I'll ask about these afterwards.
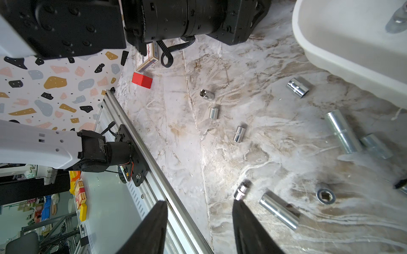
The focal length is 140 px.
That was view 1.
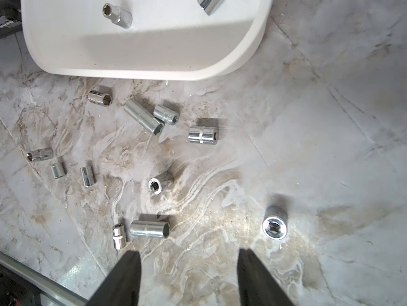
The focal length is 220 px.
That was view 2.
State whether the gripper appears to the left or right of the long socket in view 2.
right
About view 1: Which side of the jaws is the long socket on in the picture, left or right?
right
